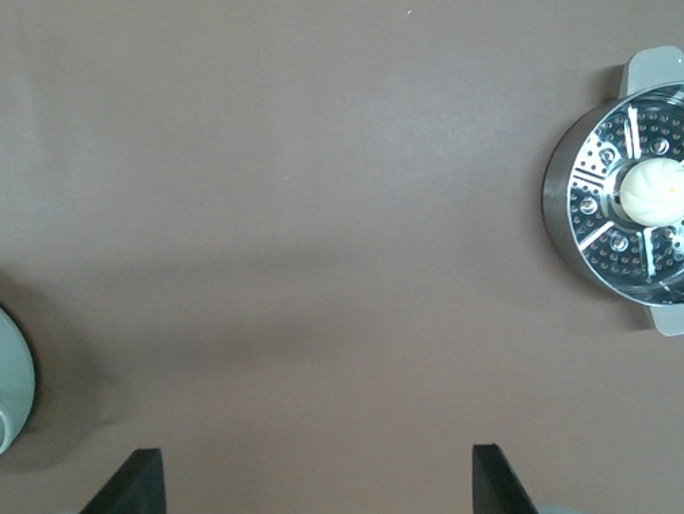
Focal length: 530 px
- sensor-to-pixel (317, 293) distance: 64.8 cm
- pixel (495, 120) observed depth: 61.0 cm
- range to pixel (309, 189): 63.0 cm
